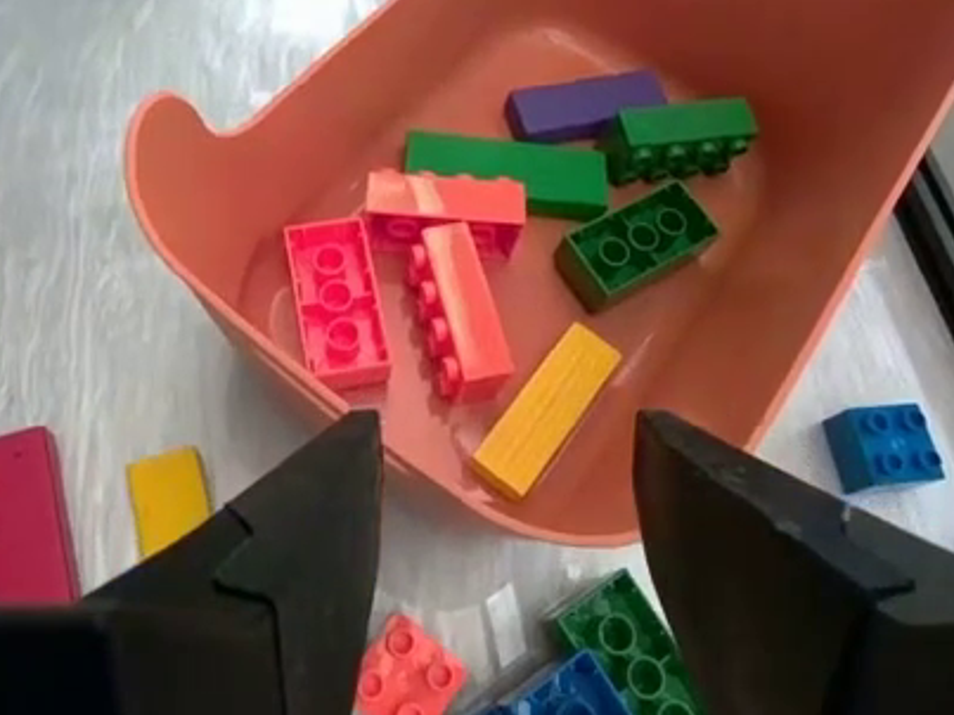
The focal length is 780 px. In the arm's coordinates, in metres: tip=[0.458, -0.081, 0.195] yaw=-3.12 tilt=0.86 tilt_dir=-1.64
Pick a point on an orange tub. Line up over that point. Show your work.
Orange tub: pixel (862, 62)
Where the gripper would land: (398, 617)
Offset right in the picture ≈ 0.169 m
Offset up in the picture ≈ 0.195 m
Picture right, in the arm's axes = (cos(yaw), sin(yaw)) = (cos(-3.12), sin(-3.12)) = (-1.000, -0.022)
Picture up, in the arm's axes = (-sin(yaw), cos(yaw)) = (0.022, -1.000)
Move = offset right · picture right + offset up · picture up = 0.169 · (-1.000, -0.022) + 0.195 · (0.022, -1.000) = (-0.165, -0.199) m
Target = tip + move = (0.458, -0.081) + (-0.165, -0.199) = (0.293, -0.280) m
Distance to move = √((-0.165)² + (-0.199)²) = 0.259 m
Already lined up (within 0.02 m)? 0.259 ≥ 0.02, so no
